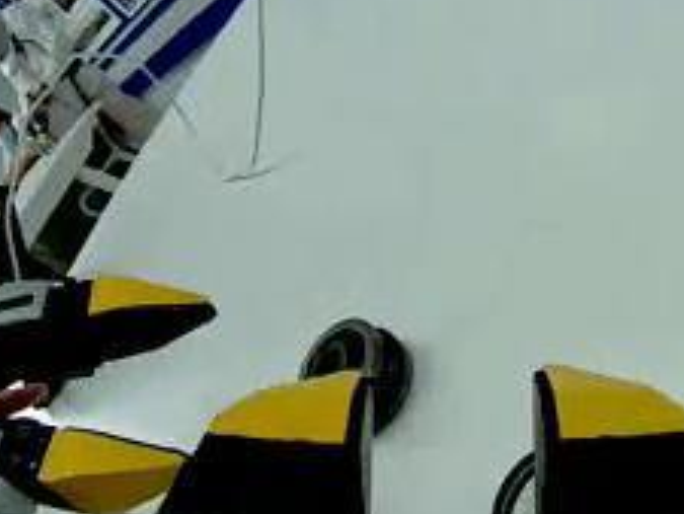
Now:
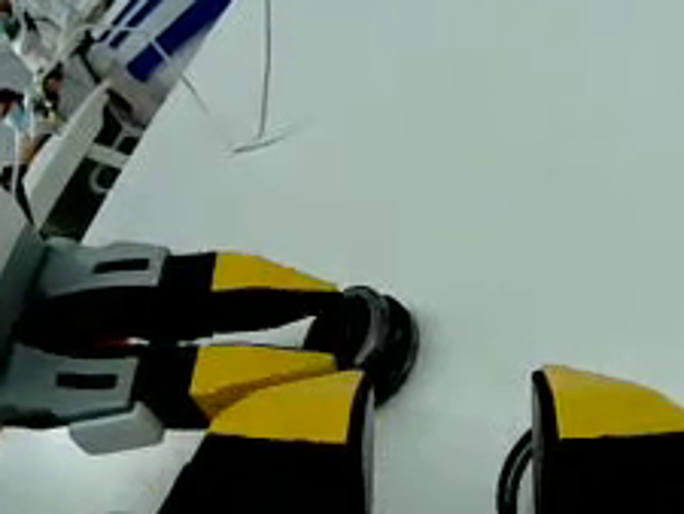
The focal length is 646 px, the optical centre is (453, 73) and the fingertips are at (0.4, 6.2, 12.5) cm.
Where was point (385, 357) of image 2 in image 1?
[380, 384]
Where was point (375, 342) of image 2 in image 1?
[373, 369]
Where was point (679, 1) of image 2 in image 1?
[671, 35]
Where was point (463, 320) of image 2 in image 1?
[458, 348]
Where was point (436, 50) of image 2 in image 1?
[431, 82]
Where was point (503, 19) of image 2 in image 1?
[497, 53]
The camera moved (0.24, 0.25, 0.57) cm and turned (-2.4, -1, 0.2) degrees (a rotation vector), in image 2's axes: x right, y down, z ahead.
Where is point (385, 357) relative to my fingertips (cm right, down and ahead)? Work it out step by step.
Match in image 1: (380, 384)
Lens distortion: too large to triangulate
Depth by eye: about 19.3 cm
Right of the camera: about -2.2 cm
Down from the camera: about 9.1 cm
Offset = (right, down, depth) - fingertips = (-2.2, 9.1, 19.3) - (0.4, 6.2, 12.5) = (-2.6, 2.9, 6.8) cm
Between the fingers? no
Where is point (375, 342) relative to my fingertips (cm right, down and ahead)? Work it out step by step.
Match in image 1: (373, 369)
Lens distortion: too large to triangulate
Depth by eye: about 19.4 cm
Right of the camera: about -2.5 cm
Down from the camera: about 8.6 cm
Offset = (right, down, depth) - fingertips = (-2.5, 8.6, 19.4) - (0.4, 6.2, 12.5) = (-2.9, 2.4, 6.9) cm
Between the fingers? no
